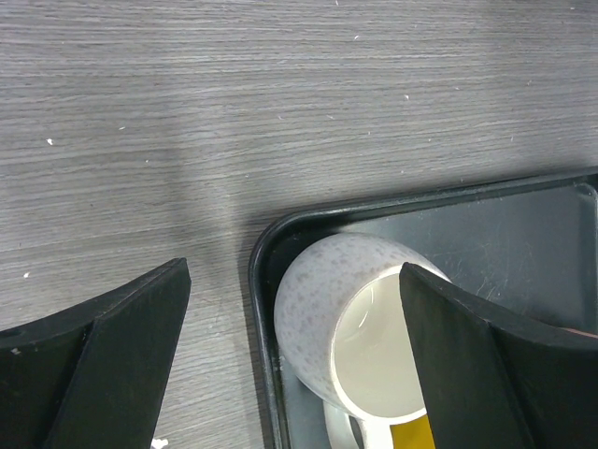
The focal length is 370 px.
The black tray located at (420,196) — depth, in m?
0.239
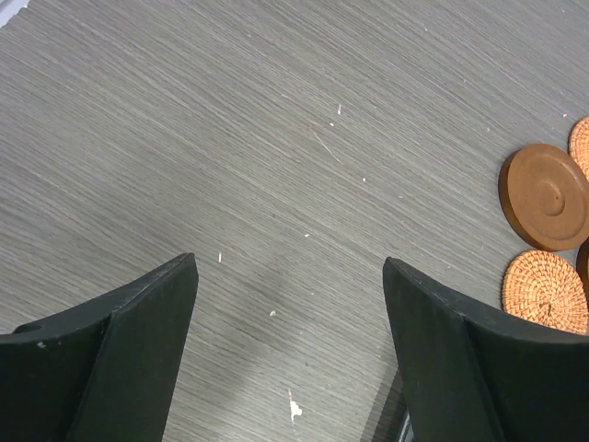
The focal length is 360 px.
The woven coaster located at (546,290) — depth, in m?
0.331
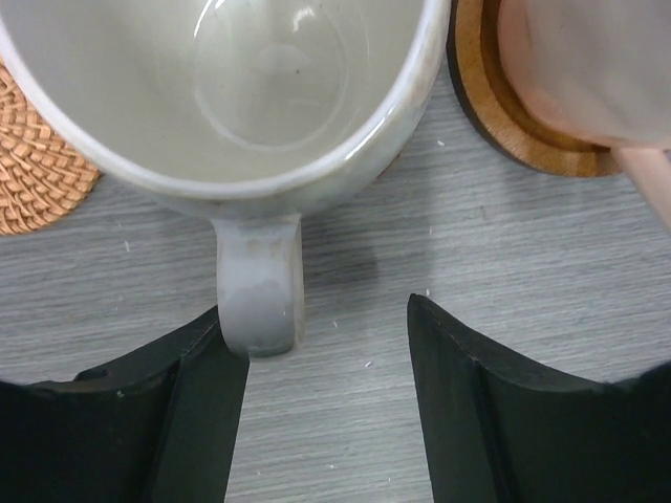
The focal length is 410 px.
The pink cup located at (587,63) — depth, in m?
0.099
